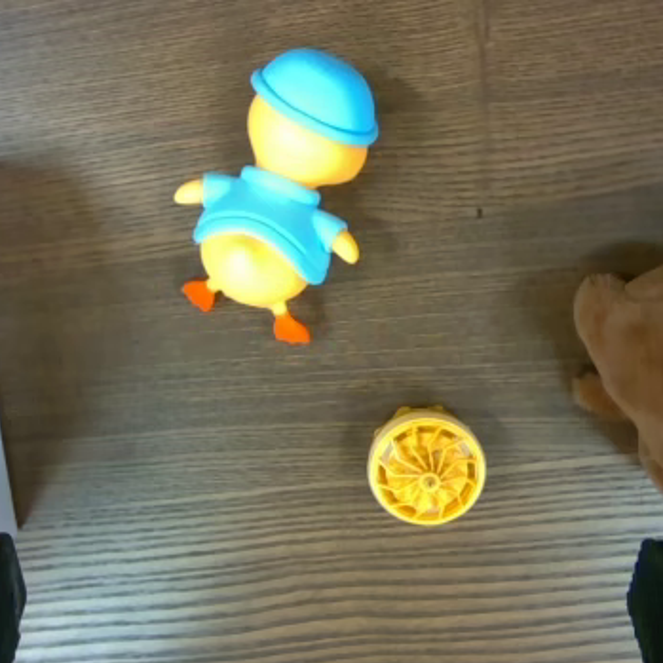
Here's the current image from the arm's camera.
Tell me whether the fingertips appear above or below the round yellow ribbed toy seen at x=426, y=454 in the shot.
below
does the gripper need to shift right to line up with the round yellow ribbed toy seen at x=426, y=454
yes
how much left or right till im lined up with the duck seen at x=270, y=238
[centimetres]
left: 2.4 cm
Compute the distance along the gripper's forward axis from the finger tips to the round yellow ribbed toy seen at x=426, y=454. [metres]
0.151 m
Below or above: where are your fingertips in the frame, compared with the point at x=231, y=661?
above
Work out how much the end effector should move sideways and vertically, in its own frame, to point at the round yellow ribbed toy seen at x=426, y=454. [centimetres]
right: 4.1 cm, down: 8.5 cm
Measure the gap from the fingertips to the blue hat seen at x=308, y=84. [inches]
7.4 in
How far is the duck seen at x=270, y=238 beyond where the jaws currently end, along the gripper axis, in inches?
6.3 in
